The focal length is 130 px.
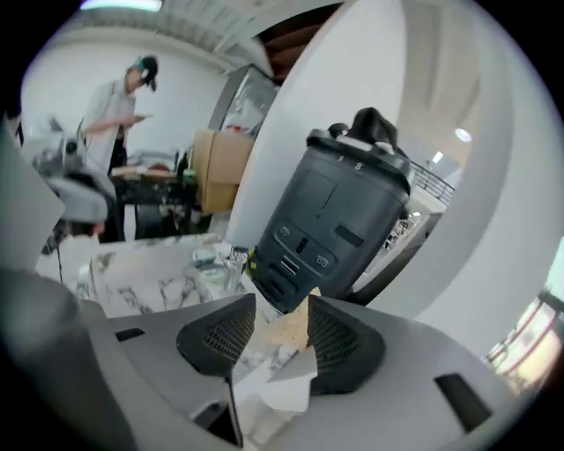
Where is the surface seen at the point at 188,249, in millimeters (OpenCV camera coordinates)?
(-324, 69, 399)

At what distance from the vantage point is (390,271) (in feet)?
2.08

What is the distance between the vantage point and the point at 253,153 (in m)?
0.67

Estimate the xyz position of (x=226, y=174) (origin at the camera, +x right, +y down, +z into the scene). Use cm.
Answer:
(-31.7, -30.8, 68.5)

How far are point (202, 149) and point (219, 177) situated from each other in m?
0.24

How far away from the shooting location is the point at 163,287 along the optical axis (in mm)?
357

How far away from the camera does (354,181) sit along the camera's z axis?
446mm

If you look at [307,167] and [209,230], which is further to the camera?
[209,230]

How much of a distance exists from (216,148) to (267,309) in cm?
72.7

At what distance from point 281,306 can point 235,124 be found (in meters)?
1.64

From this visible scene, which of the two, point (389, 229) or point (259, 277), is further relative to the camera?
point (259, 277)

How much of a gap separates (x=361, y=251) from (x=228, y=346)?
1.756 ft

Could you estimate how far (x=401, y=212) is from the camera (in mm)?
411

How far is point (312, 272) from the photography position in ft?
1.95

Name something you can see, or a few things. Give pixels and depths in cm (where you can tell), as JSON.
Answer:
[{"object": "dark grey bin", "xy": [340, 225], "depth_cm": 49.8}, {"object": "person", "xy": [119, 98]}]

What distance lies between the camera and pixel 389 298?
0.25 m

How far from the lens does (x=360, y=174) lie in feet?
1.41
